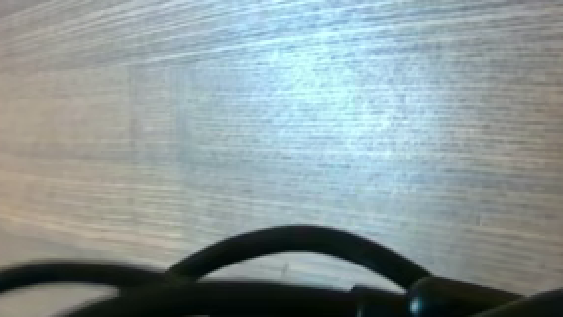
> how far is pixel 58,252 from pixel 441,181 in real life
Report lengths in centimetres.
Straight line: 25.0 centimetres.
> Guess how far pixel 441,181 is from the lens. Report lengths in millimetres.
I'd say 232 millimetres.
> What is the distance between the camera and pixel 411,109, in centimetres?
Maybe 23.9 centimetres.
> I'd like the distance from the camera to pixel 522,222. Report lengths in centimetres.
21.3 centimetres, roughly.
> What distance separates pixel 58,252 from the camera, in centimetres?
I'd estimate 38.4 centimetres.
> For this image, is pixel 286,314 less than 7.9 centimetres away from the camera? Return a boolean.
false
